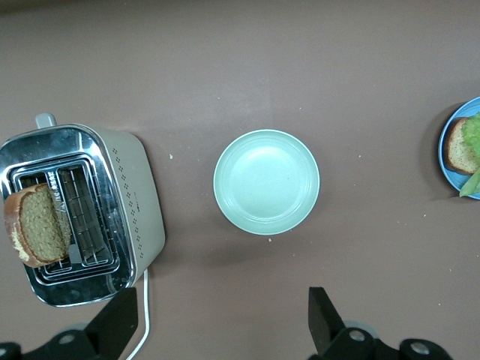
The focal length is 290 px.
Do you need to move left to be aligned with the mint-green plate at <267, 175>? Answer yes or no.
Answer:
No
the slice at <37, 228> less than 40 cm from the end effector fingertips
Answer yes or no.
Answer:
Yes
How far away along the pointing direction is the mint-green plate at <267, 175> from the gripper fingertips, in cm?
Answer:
39.9 cm.
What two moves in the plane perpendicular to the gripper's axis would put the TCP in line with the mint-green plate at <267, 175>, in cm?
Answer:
You'd move 5.7 cm right and 4.2 cm up.
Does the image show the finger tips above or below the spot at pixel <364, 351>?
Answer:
In the image, the finger tips are above the spot at pixel <364, 351>.
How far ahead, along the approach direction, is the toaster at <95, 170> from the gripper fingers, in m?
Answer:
0.222 m along the approach axis.
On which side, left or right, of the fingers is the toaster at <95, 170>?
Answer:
The toaster at <95, 170>? left.
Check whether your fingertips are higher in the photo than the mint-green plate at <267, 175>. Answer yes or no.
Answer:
No.
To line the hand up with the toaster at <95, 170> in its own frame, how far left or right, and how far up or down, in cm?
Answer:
You'd move 18.3 cm left and 6.0 cm up.
